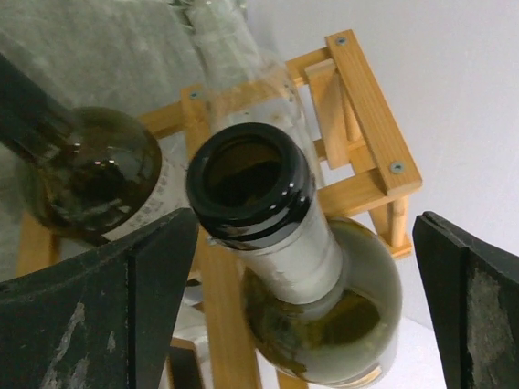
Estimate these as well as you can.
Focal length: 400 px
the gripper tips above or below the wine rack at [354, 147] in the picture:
below
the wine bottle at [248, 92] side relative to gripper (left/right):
left
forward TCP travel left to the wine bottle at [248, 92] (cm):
8
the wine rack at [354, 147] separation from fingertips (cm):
22
